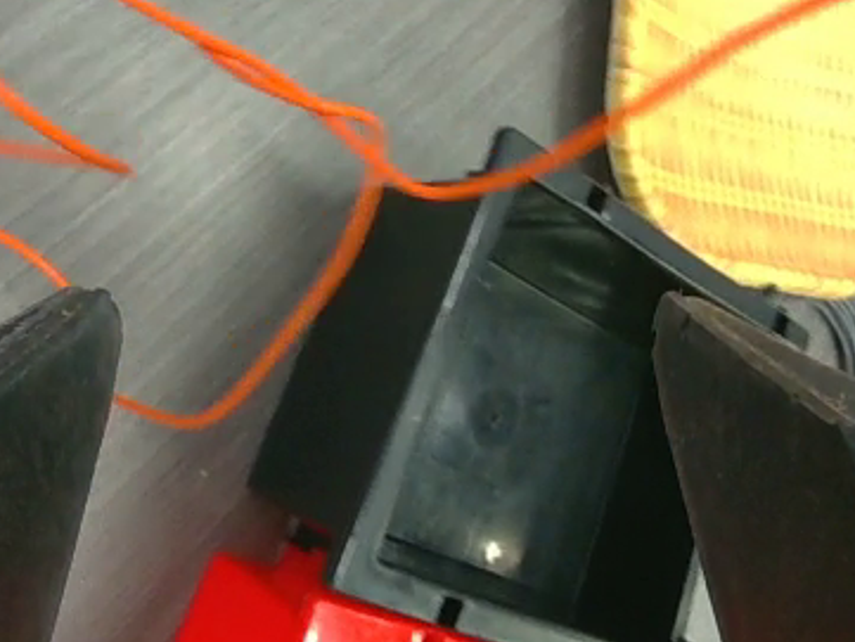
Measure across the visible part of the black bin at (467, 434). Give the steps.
Real size ≈ 11.7 cm
Edge pixels: (467, 634), (606, 193)
Size in pixels = √((606 - 467)² + (634 - 193)²) = 462 px
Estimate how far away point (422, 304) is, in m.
0.23
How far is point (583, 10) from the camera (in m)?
0.36
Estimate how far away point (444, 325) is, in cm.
22.4
